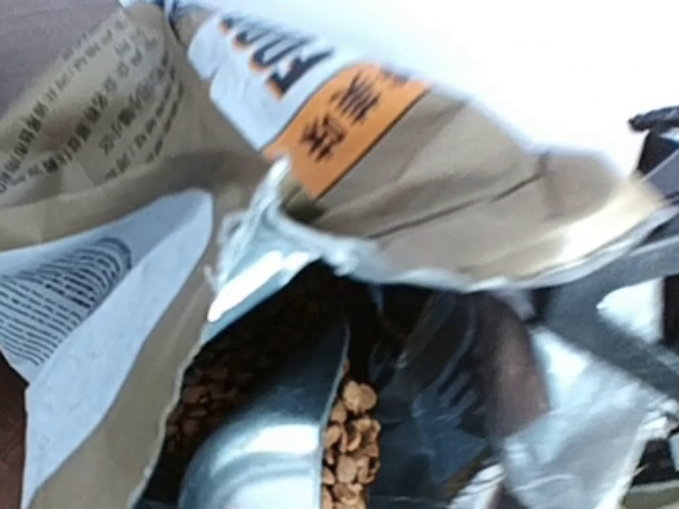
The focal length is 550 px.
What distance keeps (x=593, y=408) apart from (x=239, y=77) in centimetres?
13.2

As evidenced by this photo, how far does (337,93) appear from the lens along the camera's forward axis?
12.9 cm

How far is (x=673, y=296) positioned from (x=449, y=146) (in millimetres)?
75

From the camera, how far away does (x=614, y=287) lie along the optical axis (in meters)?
0.101

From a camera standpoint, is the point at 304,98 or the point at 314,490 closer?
the point at 314,490

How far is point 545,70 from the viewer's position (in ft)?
1.698

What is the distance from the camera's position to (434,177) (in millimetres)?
107

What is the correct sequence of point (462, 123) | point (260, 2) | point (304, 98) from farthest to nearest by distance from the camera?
1. point (260, 2)
2. point (304, 98)
3. point (462, 123)

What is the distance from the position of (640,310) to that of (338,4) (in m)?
0.501

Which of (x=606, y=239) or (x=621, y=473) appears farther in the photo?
(x=621, y=473)

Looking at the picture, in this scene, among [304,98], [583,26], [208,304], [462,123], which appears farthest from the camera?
[583,26]

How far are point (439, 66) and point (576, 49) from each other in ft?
0.469

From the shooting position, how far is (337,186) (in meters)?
0.116

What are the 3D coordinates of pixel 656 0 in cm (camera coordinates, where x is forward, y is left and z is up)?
(45.9, -31.9, 26.5)

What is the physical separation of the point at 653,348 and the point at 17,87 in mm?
395

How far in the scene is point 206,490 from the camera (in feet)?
0.315

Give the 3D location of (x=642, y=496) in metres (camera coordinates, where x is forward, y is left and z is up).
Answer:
(2.701, -1.824, -1.378)

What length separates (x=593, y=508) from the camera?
0.128 meters

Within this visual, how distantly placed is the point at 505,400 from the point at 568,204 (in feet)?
0.209

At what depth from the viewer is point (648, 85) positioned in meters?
0.499

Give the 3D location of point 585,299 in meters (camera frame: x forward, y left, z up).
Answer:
(0.101, -0.048, -0.008)

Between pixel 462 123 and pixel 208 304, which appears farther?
pixel 462 123

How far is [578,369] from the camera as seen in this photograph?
0.119 metres
